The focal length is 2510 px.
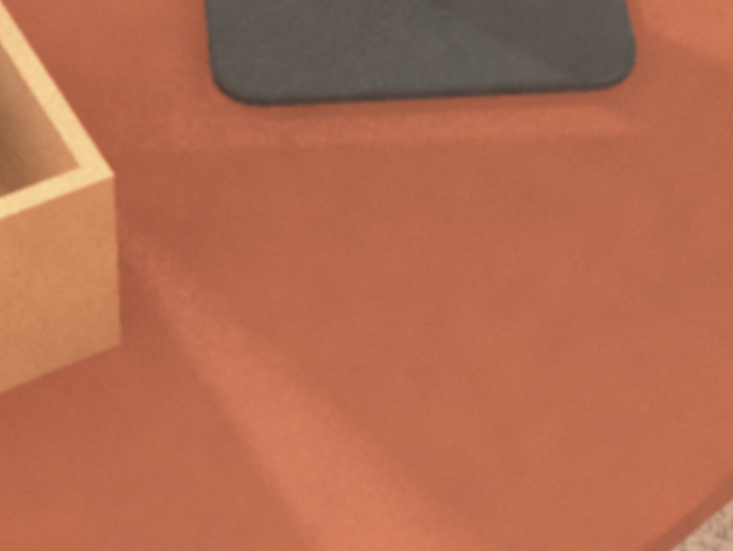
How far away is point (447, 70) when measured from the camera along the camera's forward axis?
128.0cm

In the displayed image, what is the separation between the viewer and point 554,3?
1.314 m

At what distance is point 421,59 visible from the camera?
128.4 cm

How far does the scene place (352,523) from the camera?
1117 mm

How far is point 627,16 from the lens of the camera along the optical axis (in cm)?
131.2
